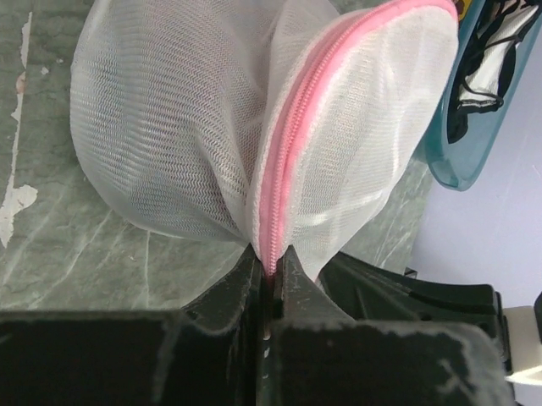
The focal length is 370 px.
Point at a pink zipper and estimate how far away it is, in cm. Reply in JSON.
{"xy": [356, 24], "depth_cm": 11.7}
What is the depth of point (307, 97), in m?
0.110
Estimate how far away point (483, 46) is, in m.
0.404
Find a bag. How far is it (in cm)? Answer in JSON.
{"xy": [254, 103], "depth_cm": 12.8}
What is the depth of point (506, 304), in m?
0.605
